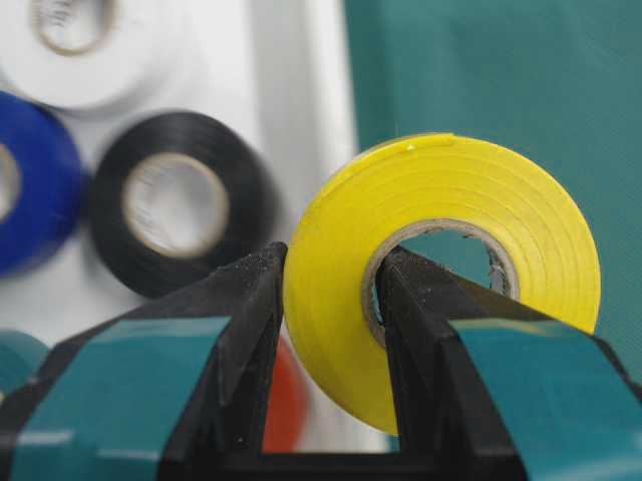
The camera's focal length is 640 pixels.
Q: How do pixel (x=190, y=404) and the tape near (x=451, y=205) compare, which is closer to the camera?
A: Pixel (x=190, y=404).
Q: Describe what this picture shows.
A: A gripper with black and teal fingers holds a yellow roll of tape over a green surface, beside a white area with white, blue, black and red rolls.
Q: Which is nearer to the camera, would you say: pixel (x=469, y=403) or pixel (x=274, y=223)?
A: Pixel (x=469, y=403).
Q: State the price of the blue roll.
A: I can't tell the price of the blue roll from this photo.
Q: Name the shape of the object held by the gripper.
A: A ring
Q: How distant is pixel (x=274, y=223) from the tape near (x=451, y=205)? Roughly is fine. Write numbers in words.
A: Twelve centimetres.
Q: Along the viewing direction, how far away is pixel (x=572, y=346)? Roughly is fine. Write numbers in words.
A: Eight centimetres.
